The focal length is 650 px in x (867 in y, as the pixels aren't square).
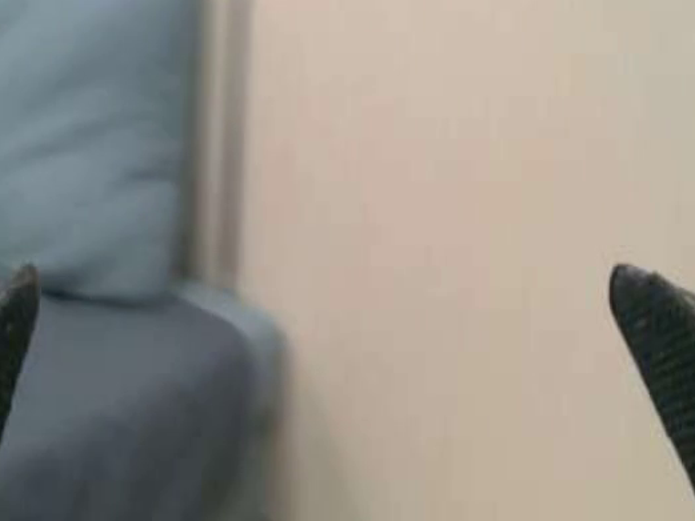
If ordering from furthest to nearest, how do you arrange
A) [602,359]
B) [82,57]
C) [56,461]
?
[82,57] > [602,359] > [56,461]

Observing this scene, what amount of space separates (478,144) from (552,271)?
14.0 centimetres

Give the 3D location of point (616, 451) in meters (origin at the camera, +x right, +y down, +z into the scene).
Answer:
(0.301, 0.162, 0.775)

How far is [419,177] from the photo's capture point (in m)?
0.849

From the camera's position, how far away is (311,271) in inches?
37.70

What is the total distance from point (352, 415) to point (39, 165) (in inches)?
20.99

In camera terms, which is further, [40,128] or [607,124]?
[40,128]

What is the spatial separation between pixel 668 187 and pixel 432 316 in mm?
292

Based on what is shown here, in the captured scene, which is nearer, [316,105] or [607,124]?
[607,124]

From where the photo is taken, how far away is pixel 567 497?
0.812 m

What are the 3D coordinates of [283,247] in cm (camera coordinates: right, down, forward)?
(-9.9, -1.6, 97.8)

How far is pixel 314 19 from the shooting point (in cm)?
89.0

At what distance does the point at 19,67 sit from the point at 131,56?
0.571 ft

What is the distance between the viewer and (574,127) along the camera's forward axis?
0.743 meters

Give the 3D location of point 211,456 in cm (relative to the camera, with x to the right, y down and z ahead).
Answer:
(-18.4, 19.6, 85.4)

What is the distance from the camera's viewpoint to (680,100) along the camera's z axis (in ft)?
2.255

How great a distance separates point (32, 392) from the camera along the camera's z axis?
0.692 m

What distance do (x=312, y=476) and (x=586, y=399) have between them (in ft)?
1.383

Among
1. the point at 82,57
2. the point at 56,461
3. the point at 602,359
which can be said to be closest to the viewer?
the point at 56,461

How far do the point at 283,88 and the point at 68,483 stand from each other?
0.504 m

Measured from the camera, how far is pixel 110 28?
0.933m

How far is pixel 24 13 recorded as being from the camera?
3.110 ft

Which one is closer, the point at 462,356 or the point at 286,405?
the point at 462,356
